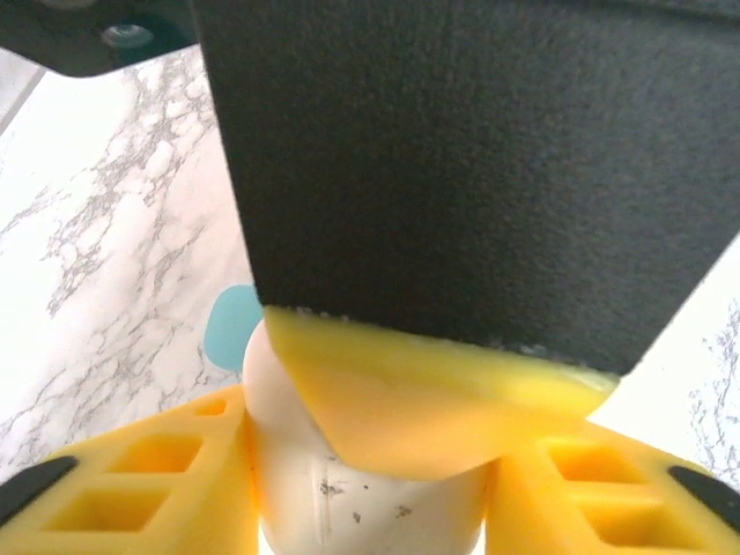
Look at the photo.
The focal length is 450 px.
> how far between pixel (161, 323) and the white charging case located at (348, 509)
around 318 millimetres
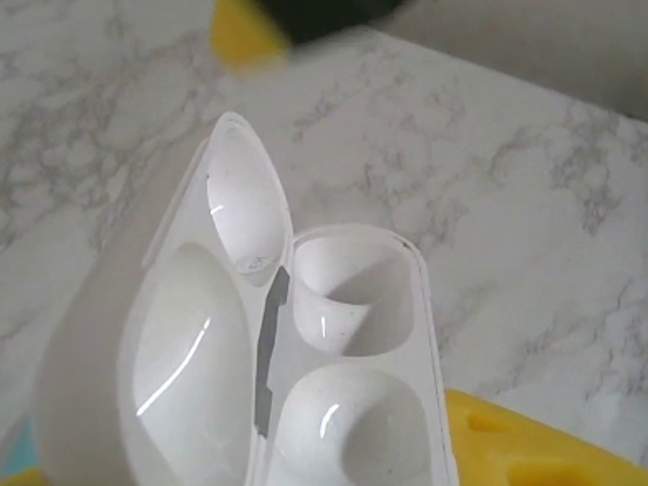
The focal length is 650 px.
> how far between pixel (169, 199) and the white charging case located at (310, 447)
around 29 millimetres
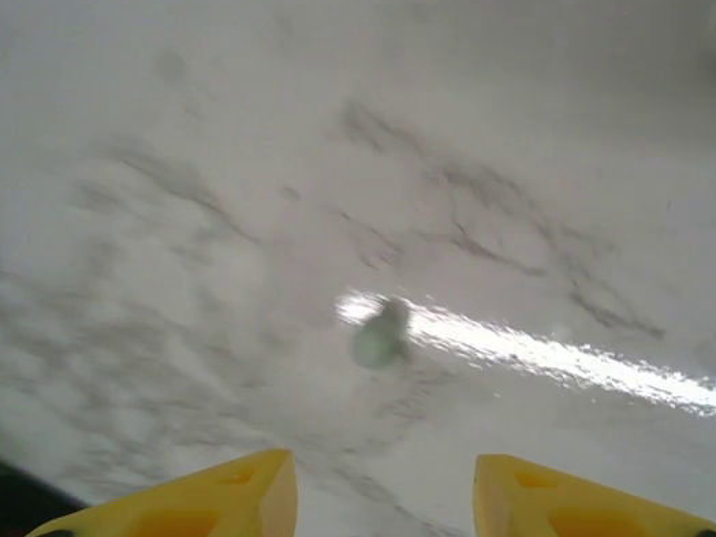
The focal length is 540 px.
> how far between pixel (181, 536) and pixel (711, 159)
around 151 millimetres
